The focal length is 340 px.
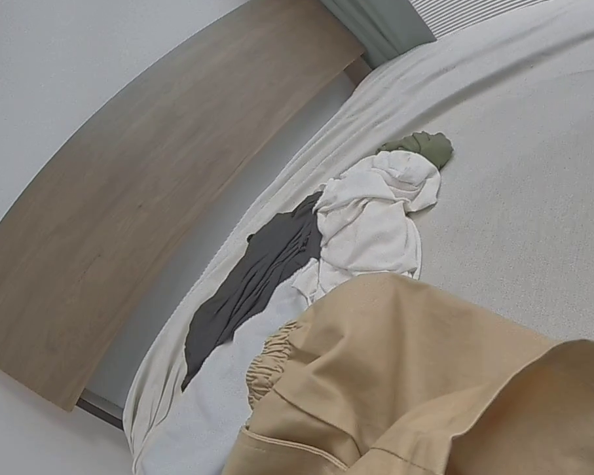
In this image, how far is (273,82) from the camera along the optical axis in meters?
1.090

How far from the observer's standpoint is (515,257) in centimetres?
23.1

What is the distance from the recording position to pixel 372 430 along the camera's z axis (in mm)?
146

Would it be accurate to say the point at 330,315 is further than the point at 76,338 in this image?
No

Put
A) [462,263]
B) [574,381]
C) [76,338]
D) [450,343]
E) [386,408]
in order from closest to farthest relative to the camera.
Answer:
[574,381] → [386,408] → [450,343] → [462,263] → [76,338]

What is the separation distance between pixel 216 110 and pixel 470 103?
2.360 feet

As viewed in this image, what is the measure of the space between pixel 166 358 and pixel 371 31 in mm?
1242

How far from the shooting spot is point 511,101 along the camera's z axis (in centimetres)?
40.8

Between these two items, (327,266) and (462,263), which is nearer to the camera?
(462,263)

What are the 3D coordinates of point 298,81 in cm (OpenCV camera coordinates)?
(-0.7, -51.8, 113.3)

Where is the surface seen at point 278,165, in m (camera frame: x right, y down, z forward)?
(-0.064, -0.233, 1.144)

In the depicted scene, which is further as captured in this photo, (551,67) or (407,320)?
(551,67)

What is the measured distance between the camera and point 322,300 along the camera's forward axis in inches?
9.09

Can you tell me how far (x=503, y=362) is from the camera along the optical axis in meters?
0.139

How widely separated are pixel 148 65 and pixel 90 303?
27.02 inches

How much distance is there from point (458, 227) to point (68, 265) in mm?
847

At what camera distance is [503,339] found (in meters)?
0.149

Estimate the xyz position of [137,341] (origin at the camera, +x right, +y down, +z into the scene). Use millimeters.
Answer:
(-442, 260, 875)

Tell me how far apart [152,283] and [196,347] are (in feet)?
1.406

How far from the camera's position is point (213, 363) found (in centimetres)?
41.8

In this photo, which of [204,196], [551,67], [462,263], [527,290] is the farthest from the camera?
[204,196]

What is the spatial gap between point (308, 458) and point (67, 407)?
2.770 feet

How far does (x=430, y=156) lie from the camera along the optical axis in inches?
16.24
